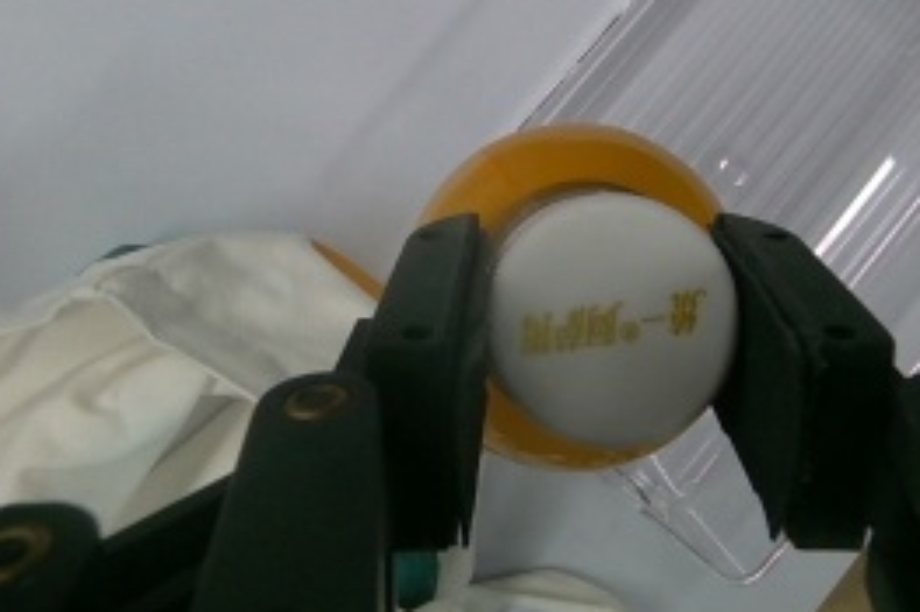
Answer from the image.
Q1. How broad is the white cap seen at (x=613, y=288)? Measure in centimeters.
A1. 2.9

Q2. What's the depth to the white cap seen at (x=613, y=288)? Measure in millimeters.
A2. 89

